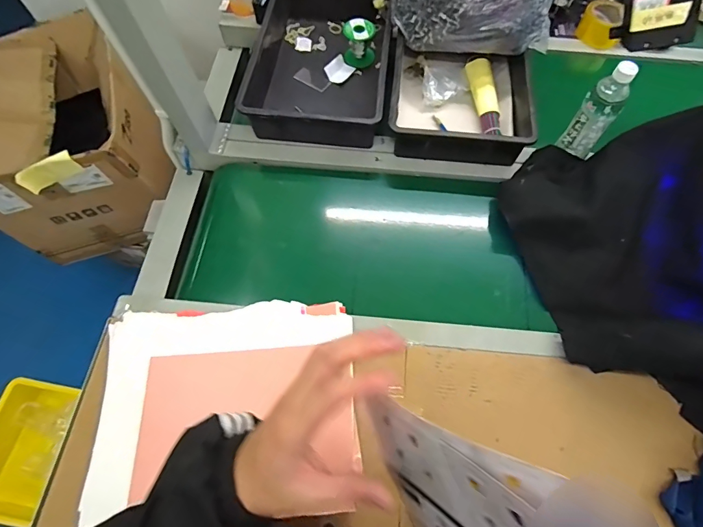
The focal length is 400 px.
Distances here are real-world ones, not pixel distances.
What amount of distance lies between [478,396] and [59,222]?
43.49 inches

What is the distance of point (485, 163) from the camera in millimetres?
765

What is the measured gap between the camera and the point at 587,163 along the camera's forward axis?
0.716m

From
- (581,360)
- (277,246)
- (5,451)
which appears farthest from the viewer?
(5,451)

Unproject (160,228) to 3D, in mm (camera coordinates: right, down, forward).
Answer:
(-374, -70, 820)

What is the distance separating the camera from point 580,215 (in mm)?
635

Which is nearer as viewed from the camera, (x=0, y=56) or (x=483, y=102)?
(x=483, y=102)

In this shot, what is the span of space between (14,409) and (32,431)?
0.092 metres

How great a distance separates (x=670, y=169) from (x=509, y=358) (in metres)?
0.396

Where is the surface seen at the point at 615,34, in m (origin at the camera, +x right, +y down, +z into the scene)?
(0.305, -0.264, 0.438)

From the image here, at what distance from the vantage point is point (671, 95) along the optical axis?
0.901 metres

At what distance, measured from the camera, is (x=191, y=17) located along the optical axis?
1202 millimetres

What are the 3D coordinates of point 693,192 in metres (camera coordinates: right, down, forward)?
(0.517, -0.107, 0.572)

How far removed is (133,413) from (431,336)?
1.526 feet

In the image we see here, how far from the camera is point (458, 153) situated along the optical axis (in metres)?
0.765

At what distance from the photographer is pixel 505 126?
0.789m

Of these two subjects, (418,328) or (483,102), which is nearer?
(418,328)

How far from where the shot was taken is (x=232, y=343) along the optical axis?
661 mm

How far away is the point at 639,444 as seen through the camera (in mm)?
577

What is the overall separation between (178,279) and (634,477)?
80.7cm

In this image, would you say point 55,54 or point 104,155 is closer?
point 104,155

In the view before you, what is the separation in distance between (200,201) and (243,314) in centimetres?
30.7

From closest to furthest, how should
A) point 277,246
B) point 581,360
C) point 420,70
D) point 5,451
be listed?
1. point 581,360
2. point 277,246
3. point 420,70
4. point 5,451
